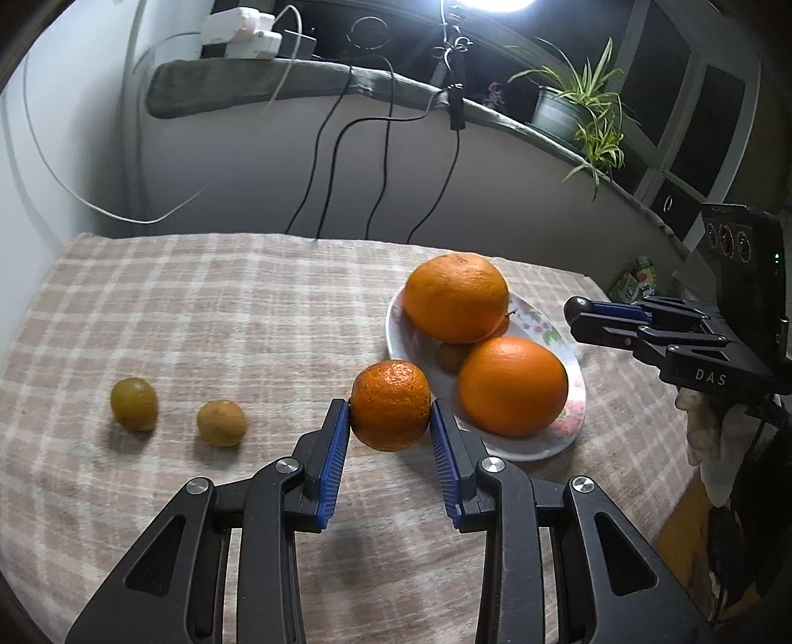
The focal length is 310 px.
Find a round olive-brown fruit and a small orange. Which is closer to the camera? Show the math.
Round olive-brown fruit: pixel (221, 421), depth ≈ 13.8 cm
Small orange: pixel (391, 399), depth ≈ 11.1 cm
Comparison: 11.1 < 13.8
Closer to the camera: small orange
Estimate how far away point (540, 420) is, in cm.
16.5
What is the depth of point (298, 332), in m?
0.221
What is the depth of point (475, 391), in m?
0.176
